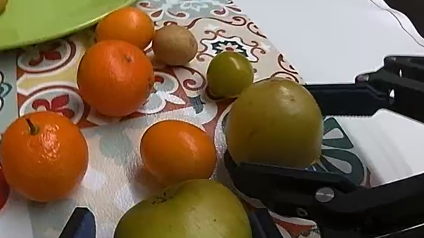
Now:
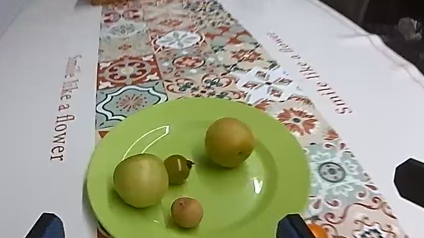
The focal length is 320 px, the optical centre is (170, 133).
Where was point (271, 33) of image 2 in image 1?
out of view
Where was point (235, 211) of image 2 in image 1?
[51, 15]
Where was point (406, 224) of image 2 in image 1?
[281, 45]
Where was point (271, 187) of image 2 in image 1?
out of view
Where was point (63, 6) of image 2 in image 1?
out of view
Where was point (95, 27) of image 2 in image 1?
out of view
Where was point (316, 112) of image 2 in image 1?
out of view
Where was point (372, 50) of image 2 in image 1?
out of view
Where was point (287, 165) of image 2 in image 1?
out of view
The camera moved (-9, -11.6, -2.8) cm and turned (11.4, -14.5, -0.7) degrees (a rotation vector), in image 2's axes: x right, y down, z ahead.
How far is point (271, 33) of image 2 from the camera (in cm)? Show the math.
In image 1: out of view, so can't triangulate
Depth by eye: about 58.9 cm
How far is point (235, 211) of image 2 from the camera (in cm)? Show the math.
In image 1: (51, 15)
Lens distortion: too large to triangulate
Depth by eye: about 28.1 cm
